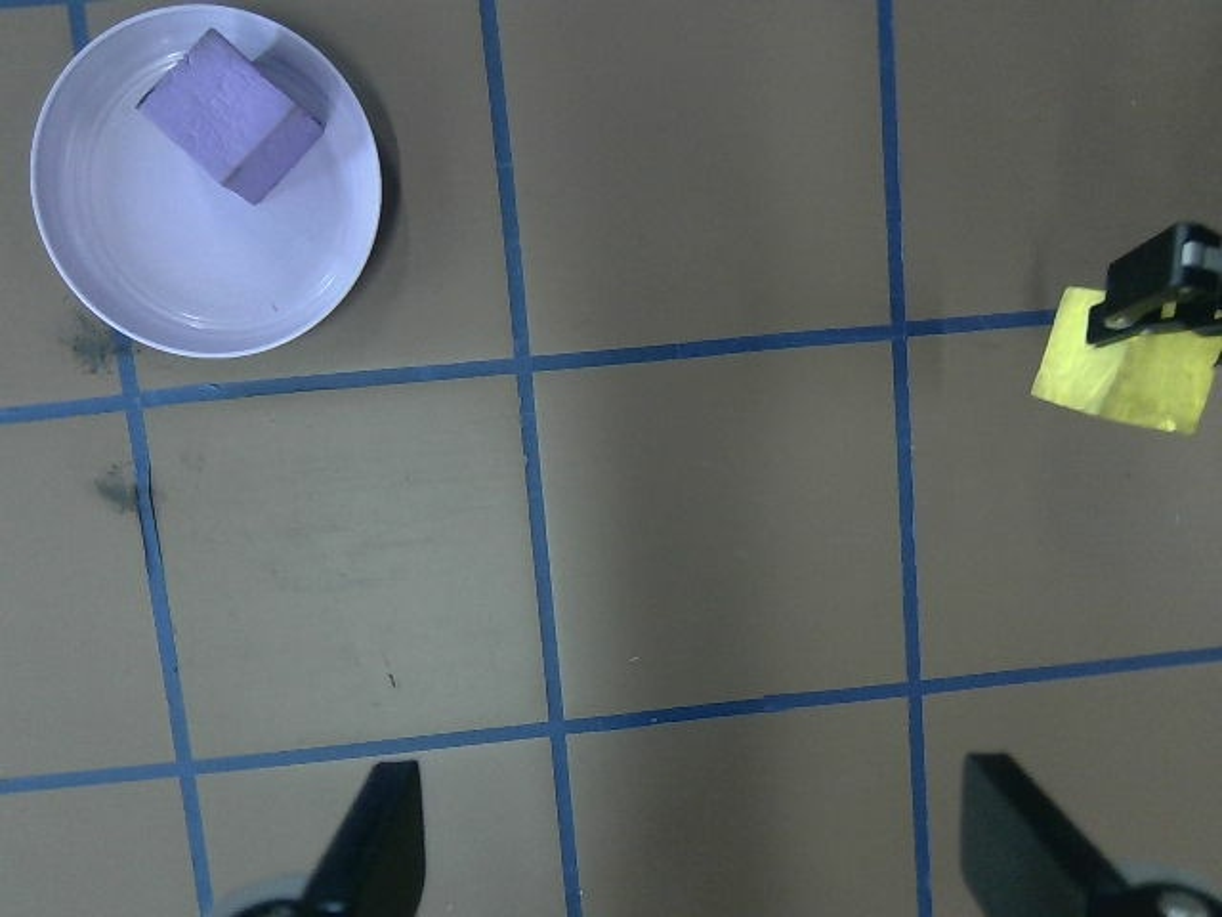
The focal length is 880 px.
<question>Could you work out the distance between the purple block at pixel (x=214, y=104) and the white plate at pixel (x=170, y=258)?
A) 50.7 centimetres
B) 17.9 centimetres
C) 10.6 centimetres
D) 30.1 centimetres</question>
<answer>C</answer>
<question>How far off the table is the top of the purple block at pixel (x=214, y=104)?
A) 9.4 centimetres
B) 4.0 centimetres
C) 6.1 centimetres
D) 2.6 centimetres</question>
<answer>C</answer>
